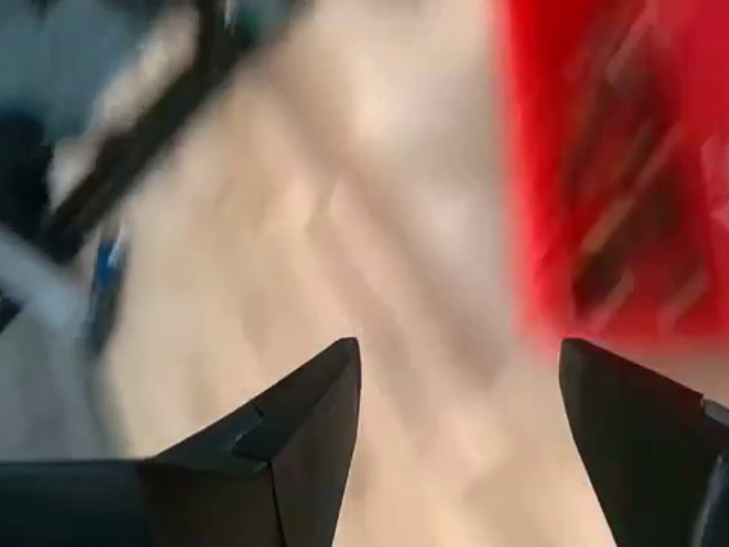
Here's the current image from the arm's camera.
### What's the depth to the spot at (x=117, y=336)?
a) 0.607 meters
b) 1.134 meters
a)

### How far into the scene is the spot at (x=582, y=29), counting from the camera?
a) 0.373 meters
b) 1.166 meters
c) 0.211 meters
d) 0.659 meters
a)

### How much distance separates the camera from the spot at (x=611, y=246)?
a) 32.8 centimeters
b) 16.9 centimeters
a)

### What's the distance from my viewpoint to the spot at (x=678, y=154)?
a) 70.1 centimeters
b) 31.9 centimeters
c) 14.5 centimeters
b)

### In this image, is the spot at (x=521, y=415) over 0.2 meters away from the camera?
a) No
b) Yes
b)

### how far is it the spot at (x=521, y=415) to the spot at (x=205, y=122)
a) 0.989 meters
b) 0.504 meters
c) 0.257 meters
b)

